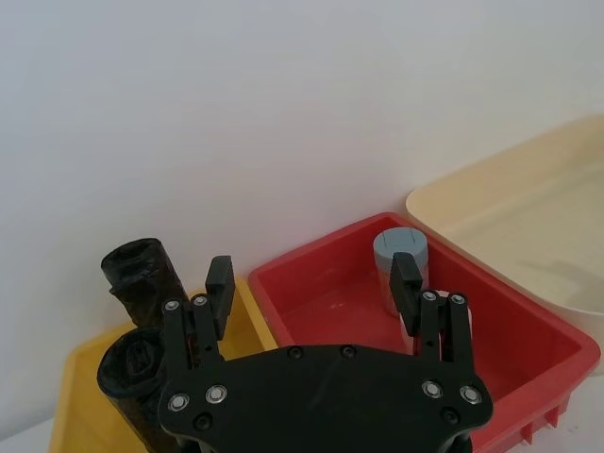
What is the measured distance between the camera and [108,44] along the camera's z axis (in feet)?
0.923

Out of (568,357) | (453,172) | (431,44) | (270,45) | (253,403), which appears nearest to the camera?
(253,403)

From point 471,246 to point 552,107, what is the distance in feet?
0.783

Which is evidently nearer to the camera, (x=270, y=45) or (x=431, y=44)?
(x=270, y=45)

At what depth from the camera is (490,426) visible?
0.697ft

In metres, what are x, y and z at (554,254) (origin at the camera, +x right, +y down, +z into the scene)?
(0.274, 0.029, 0.397)

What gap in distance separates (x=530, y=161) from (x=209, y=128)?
0.429 m

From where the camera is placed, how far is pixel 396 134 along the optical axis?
0.413m

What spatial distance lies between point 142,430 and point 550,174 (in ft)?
1.875

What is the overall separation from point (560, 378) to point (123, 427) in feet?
1.182

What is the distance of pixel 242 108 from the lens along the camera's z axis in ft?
1.106

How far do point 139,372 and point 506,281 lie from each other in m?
0.269

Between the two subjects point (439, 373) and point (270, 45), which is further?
point (270, 45)

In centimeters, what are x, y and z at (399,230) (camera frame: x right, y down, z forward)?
(9.7, 0.3, 36.5)

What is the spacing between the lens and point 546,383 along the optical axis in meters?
0.226

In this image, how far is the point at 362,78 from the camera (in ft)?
1.231

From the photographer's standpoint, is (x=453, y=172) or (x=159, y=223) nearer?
(x=159, y=223)

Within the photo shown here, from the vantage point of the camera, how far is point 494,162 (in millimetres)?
479

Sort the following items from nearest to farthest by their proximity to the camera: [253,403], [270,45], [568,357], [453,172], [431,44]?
[253,403] → [568,357] → [270,45] → [431,44] → [453,172]

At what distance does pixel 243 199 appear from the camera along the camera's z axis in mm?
365

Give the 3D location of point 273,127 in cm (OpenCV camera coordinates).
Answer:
(-2.7, -9.5, 35.5)

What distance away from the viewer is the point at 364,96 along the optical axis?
383 millimetres

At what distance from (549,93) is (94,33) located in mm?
527
